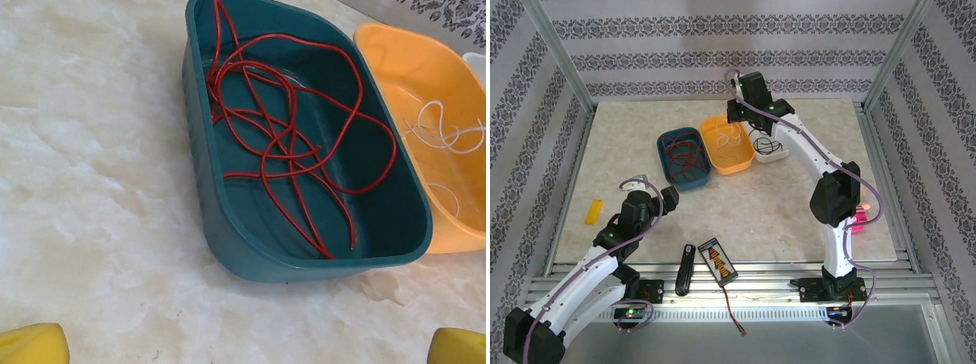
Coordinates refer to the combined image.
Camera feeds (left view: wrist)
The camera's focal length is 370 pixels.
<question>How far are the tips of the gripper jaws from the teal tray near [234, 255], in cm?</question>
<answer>12.2cm in a straight line.</answer>
